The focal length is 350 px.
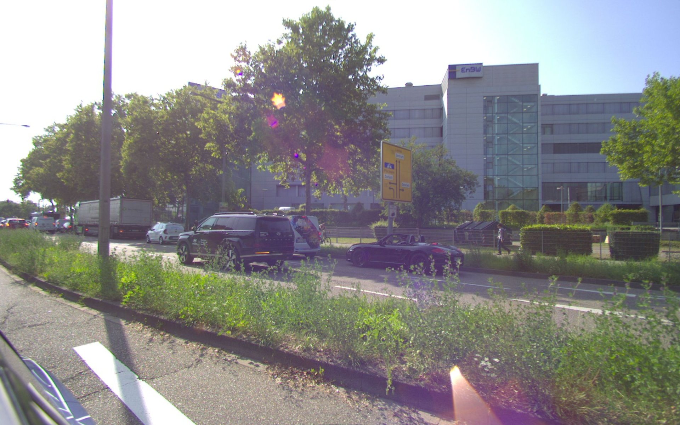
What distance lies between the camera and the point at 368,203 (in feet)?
215

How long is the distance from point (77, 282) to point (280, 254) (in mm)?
4562

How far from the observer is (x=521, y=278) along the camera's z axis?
1043cm

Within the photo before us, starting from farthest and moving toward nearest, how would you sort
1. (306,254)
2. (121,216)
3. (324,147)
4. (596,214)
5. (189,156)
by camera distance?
(596,214), (189,156), (121,216), (324,147), (306,254)

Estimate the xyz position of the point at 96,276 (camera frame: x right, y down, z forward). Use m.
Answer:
(-4.73, 1.25, 7.01)

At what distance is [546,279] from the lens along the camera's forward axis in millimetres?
10348

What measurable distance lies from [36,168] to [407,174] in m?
67.5

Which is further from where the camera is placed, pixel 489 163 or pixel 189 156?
pixel 489 163

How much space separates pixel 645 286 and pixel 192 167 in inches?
1348

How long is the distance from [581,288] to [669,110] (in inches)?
904

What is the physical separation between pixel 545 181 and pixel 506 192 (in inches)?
325

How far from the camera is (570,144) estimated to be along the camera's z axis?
2648 inches

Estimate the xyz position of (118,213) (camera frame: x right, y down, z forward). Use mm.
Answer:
(-17942, 171, 29348)

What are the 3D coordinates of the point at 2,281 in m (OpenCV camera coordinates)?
(-8.22, 1.68, 8.73)

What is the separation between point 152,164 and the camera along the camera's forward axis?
27826 mm

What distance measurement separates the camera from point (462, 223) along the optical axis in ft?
129

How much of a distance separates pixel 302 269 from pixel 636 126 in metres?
28.8

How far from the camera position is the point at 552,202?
220 ft

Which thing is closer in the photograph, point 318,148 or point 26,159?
point 318,148

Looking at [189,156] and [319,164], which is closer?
[319,164]

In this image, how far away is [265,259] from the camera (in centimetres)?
979

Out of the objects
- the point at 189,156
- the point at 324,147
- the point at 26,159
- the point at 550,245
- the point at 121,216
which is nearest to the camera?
the point at 550,245

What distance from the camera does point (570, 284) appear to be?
9.46 m
